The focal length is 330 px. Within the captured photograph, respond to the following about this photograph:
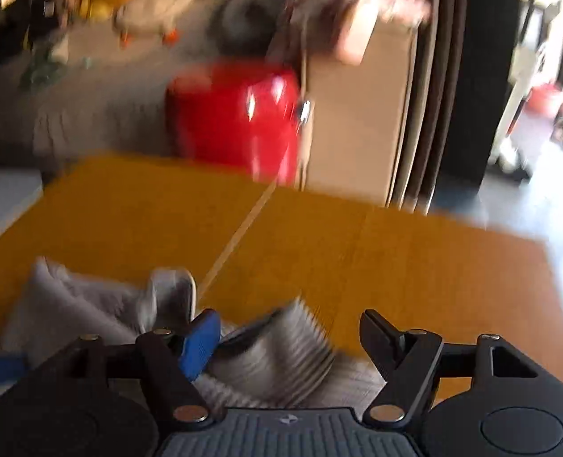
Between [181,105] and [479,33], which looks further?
[479,33]

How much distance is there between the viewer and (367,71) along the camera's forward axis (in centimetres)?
61.5

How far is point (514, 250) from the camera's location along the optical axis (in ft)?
0.762

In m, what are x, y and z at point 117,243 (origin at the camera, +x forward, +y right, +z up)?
(0.249, -0.135, -0.011)

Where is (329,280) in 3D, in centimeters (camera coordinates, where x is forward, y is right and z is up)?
(21.7, 3.2, -3.4)

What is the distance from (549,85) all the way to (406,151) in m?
2.963

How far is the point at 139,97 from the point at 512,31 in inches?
49.52

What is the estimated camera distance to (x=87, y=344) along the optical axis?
7.6cm

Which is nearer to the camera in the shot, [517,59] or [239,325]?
[239,325]

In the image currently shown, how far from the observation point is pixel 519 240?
24.1cm

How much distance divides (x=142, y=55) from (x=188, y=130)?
1.230m

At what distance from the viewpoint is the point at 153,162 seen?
35.0 cm

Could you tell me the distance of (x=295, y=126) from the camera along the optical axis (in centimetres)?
57.2

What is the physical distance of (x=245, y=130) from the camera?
522 millimetres

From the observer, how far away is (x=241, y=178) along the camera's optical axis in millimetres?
315

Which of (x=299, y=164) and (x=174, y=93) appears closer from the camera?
(x=174, y=93)

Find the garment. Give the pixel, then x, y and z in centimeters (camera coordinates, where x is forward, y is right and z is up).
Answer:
[281,354], at (14.0, 0.0, -5.6)

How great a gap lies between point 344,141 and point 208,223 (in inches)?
21.27
